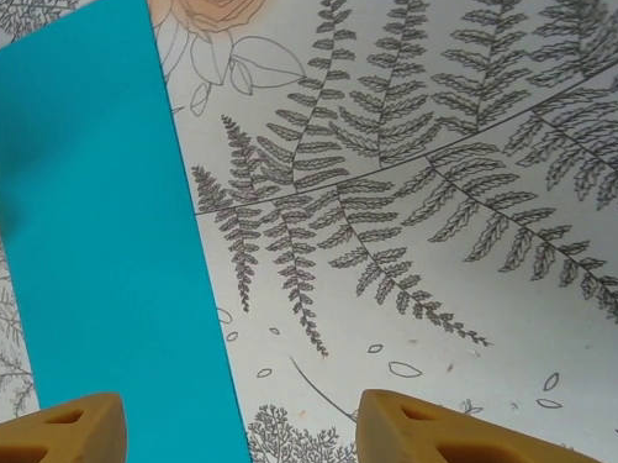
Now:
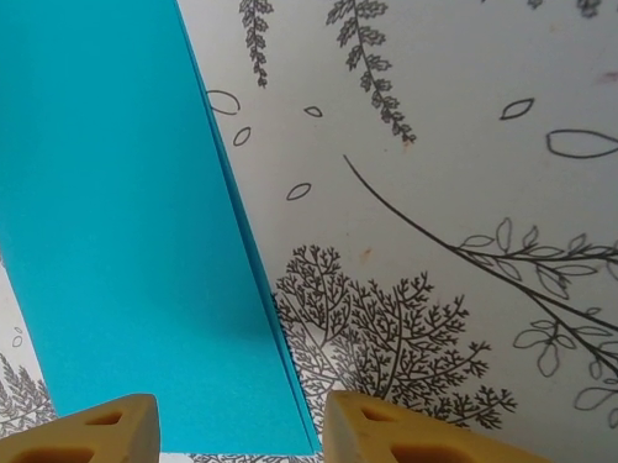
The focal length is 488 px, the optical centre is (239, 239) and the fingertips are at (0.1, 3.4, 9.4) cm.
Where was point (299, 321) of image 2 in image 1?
[261, 451]
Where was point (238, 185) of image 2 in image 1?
[230, 363]
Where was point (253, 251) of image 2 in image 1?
[237, 404]
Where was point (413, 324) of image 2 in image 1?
[328, 457]
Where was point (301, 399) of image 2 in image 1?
out of view
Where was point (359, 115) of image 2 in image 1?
[299, 337]
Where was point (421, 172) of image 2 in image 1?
[331, 372]
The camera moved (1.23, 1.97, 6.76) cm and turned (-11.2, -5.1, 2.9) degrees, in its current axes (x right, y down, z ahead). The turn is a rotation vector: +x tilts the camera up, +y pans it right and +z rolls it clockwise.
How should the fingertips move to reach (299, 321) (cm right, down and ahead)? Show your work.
Same point in image 1: (261, 451)
Lens distortion: small, but the shift is too small to rely on once the turn is undone
Estimated depth ≈ 10.0 cm
Right of the camera = (x − centre x) × depth / focal length = (299 − 239) × 10.0 / 488 = 1.2 cm
Down from the camera = (y − centre y) × depth / focal length = (321 − 239) × 10.0 / 488 = 1.7 cm
From the fingertips = (right, down, depth) − fingertips = (1.2, 1.7, 10.0) − (0.1, 3.4, 9.4) = (1.1, -1.7, 0.6) cm
Between the fingers? maybe
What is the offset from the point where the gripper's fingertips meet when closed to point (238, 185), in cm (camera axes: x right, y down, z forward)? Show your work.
Same point in image 1: (230, 363)
Lens distortion: small
With the camera's turn undone = (230, 363) rotated by (11.2, 5.1, -2.9) degrees = (277, 264)
Parallax in y = 264 − 185 = 79 px
Pixels from centre = 264 − 239 = 25 px
Depth = (focal length × move down − pixels from centre × move ahead) / parallax = (488 × 1.97 − 25 × 6.76) / 79 = (961.36 − 169) / 79 = 792.36 / 79 = 10.0 cm
Right of the camera = (x − centre x) × depth / focal length = (238 − 239) × 10.0 / 488 = 0.0 cm
Down from the camera = (y − centre y) × depth / focal length = (185 − 239) × 10.0 / 488 = -1.1 cm
From the fingertips = (right, down, depth) − fingertips = (0.0, -1.1, 10.0) − (0.1, 3.4, 9.4) = (-0.1, -4.5, 0.6) cm
Between the fingers? no
